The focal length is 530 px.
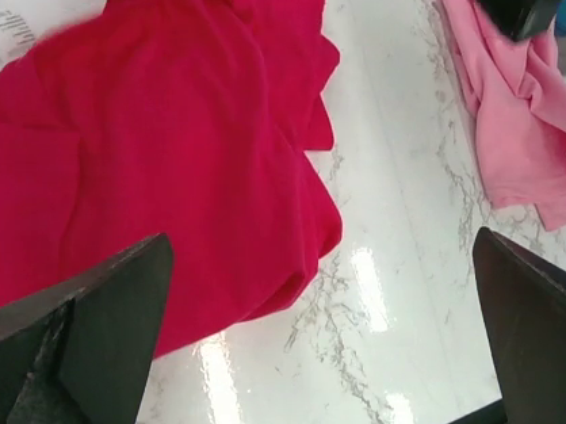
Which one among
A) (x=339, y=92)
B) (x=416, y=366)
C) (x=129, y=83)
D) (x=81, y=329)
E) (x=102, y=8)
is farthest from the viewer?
(x=339, y=92)

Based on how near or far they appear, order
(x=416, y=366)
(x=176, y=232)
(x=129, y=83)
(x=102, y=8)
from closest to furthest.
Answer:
(x=176, y=232) < (x=129, y=83) < (x=102, y=8) < (x=416, y=366)

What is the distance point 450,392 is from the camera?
0.432 metres

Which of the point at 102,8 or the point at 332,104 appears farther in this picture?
the point at 332,104

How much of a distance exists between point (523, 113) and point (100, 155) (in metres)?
0.400

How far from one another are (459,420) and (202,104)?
0.321 metres

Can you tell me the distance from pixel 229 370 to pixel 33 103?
0.681 ft

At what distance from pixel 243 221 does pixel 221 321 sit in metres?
0.061

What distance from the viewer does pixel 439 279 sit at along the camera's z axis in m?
0.453

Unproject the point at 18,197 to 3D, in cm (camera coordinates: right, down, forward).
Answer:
(-15.0, -0.9, 31.2)

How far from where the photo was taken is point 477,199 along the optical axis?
1.622 feet

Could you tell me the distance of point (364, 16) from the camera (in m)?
0.487

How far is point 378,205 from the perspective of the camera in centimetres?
44.4

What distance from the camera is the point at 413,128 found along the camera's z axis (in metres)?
0.481

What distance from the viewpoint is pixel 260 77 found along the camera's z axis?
362 millimetres

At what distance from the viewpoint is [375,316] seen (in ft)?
1.373

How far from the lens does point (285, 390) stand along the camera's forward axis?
0.374 meters

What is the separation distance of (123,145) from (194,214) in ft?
0.202

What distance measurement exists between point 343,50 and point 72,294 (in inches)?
16.11

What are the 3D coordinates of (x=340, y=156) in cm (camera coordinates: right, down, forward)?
(4.8, -4.7, 43.9)

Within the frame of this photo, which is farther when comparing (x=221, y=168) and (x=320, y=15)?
(x=320, y=15)

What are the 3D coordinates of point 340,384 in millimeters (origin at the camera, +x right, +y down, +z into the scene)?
(43, 125, 393)

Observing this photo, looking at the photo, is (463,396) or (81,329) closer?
(81,329)
